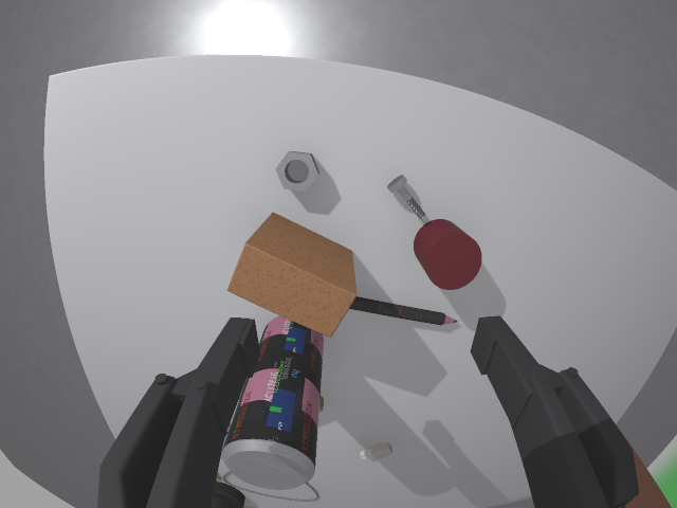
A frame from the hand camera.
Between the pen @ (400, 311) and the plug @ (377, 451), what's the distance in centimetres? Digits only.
19.3

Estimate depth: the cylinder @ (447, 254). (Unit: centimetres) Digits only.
19.7

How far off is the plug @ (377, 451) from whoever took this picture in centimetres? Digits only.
31.1

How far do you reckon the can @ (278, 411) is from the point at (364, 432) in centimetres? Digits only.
20.4

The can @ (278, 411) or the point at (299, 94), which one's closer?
can @ (278, 411)

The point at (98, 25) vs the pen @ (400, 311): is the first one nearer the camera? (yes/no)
no

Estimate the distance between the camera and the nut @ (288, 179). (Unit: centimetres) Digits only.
20.7

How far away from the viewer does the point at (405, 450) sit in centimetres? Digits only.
32.8

